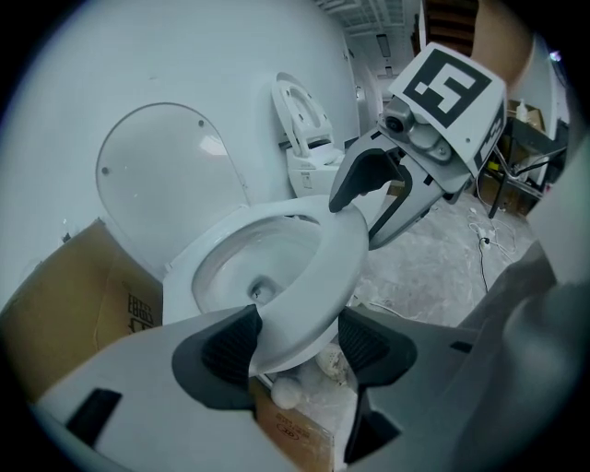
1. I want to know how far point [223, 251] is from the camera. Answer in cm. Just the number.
39
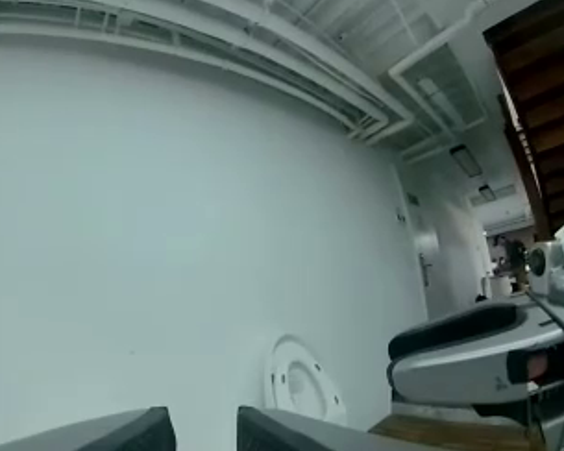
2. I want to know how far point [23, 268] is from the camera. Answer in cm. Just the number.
67
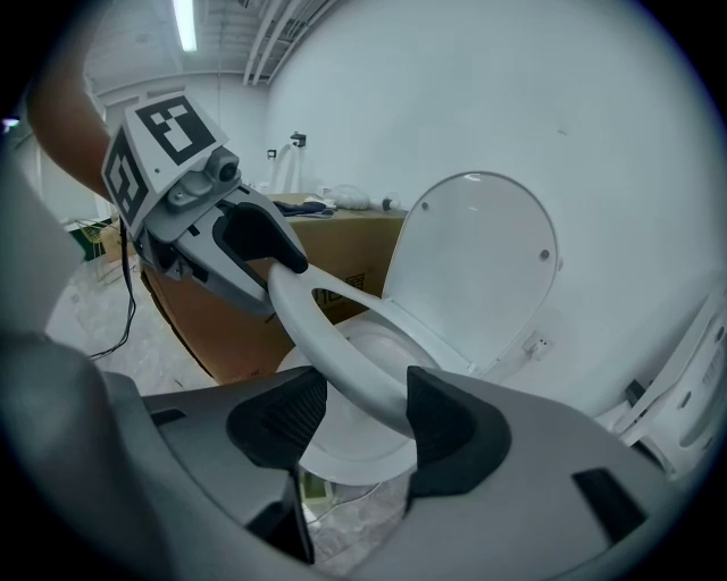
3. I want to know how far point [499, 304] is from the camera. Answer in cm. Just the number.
29
